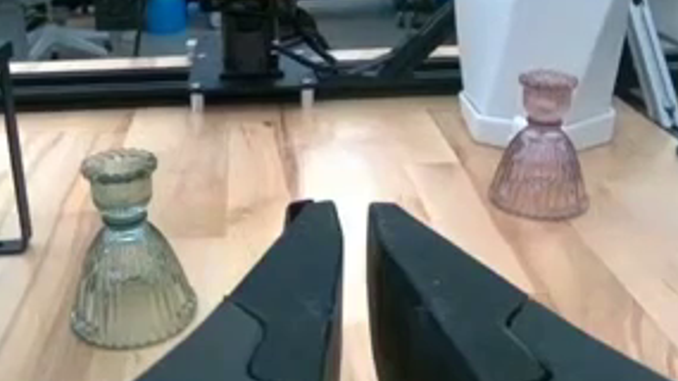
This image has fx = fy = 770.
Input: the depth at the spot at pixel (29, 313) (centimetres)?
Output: 43.3cm from the camera.
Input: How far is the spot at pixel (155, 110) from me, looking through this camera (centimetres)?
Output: 74.0cm from the camera.
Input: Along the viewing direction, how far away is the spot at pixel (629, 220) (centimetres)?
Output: Approximately 53.8cm.
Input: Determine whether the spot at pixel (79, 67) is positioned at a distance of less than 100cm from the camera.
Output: yep
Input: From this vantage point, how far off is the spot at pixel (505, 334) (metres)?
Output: Approximately 0.071m.
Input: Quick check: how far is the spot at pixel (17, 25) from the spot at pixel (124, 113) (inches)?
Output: My estimate is 69.5in.
